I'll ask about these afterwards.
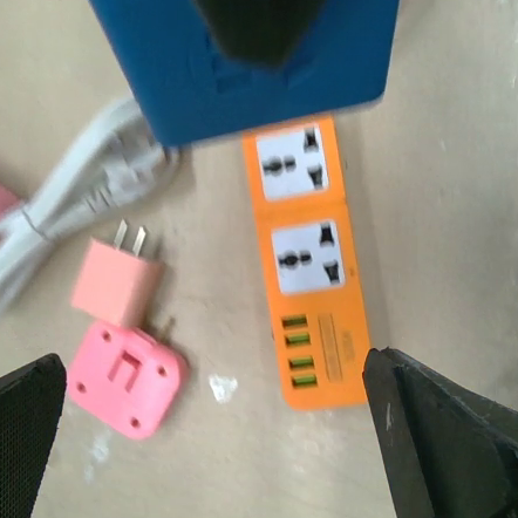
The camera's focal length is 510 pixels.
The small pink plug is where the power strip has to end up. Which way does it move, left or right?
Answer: Left
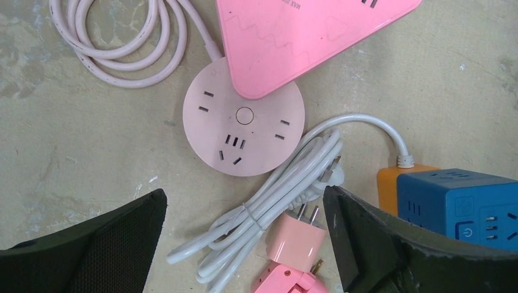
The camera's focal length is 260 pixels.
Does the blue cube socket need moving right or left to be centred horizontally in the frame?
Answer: Left
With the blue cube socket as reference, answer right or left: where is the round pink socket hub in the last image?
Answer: Left
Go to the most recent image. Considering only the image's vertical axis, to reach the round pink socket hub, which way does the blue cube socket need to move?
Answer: Up
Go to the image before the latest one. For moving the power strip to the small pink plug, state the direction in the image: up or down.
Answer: Down
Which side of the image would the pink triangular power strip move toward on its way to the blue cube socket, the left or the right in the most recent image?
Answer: Right
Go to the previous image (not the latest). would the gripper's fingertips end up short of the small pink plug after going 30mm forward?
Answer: Yep
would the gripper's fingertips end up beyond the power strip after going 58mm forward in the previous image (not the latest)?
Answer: Nope
